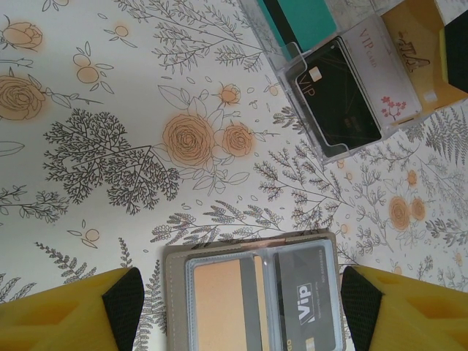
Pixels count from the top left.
1. The card holder at (175, 292) is fixed in place; which horizontal direction should the black VIP card at (307, 307) be shifted to reach it?
left
2. Measured against the black VIP card at (307, 307), does the beige card at (219, 307) sit left or right in the frame?
left
3. After a forward step of 14 cm, would the gripper's fingertips sit short of the beige card at (219, 307)?
no
4. Will the fingertips stop short of the card holder at (175, 292) if the gripper is pushed forward 3 cm?
yes
5. Will moving the gripper forward by 4 cm overshoot the black VIP card at (307, 307) at the fingertips?
no
